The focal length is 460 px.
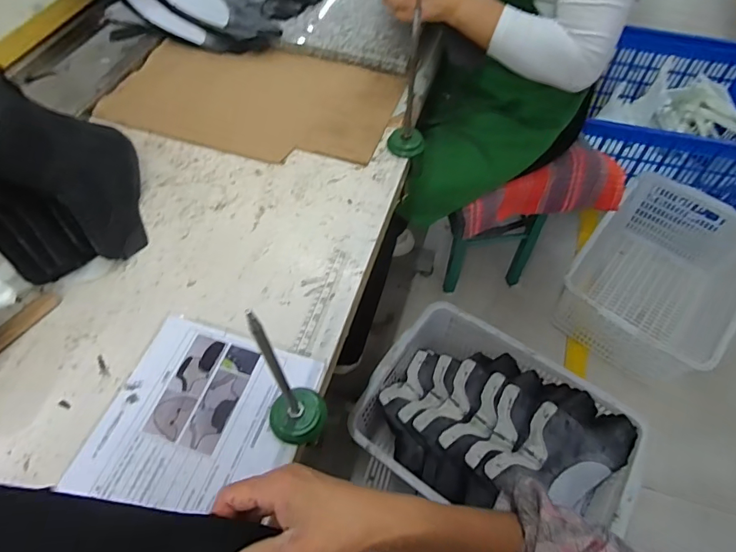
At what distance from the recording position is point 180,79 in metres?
0.829

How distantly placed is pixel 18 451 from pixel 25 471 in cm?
2.4

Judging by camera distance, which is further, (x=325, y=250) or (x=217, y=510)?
(x=325, y=250)

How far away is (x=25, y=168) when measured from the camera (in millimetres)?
551

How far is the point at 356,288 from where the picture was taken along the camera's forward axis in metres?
0.603

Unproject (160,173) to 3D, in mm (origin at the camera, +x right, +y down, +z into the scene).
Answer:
(-311, -155, 710)

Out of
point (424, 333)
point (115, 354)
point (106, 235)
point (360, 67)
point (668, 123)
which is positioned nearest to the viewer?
point (115, 354)

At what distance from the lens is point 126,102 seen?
795 mm

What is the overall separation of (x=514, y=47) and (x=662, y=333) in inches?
38.64

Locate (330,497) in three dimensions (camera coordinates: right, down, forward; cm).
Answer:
(-2.4, 14.8, 30.6)

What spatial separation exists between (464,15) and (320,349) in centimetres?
54.5

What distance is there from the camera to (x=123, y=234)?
64.0 cm

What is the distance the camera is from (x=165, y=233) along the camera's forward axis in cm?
65.5

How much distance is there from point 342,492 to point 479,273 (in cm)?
121.3

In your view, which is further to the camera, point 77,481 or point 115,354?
point 115,354

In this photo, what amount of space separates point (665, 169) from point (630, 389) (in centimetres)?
65.9

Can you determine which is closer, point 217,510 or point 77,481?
point 217,510

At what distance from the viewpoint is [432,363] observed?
1.151 metres

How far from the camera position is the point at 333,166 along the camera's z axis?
0.717m

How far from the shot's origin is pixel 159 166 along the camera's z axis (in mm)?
717

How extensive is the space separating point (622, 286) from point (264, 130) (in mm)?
1140

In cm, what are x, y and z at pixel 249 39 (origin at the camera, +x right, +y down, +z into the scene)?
(-21.7, -43.7, 86.0)

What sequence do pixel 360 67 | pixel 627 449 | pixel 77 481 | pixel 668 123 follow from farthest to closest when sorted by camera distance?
pixel 668 123 > pixel 627 449 > pixel 360 67 > pixel 77 481
